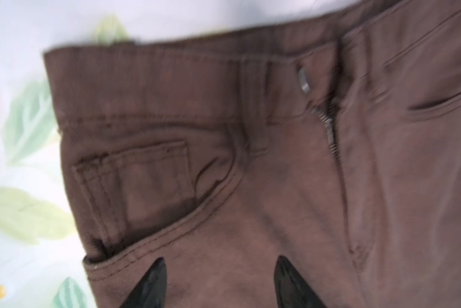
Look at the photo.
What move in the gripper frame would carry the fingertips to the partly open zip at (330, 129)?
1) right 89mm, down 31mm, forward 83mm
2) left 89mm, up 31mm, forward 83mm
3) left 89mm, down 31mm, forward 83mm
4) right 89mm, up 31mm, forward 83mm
4
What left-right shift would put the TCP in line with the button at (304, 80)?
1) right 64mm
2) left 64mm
1
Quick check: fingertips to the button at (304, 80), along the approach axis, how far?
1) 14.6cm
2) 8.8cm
2
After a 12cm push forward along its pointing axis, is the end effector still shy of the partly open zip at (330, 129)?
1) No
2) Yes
1
